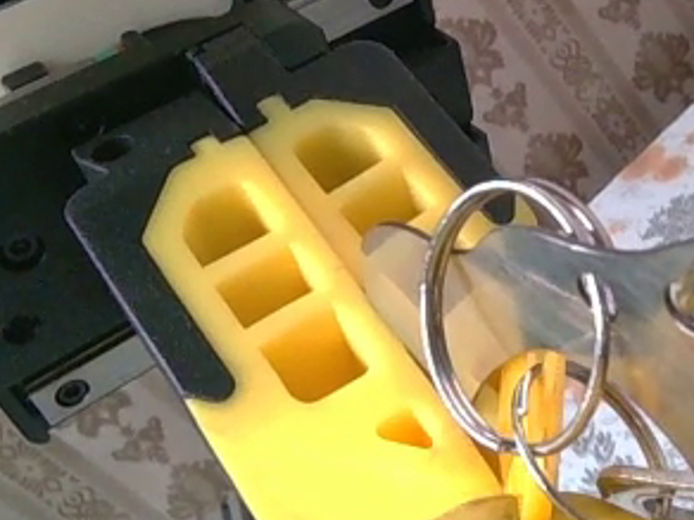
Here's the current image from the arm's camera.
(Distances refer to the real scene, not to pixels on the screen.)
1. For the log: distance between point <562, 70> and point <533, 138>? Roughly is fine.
7 cm.
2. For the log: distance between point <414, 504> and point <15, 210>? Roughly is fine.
8 cm.
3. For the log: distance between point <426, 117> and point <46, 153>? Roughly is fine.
6 cm.
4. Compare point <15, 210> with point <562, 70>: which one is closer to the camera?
Point <15, 210>.
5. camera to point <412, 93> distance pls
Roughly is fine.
14 cm.
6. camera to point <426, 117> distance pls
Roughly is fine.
14 cm.
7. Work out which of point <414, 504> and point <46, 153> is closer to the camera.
Point <414, 504>.
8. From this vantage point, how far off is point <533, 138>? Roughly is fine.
83 cm.
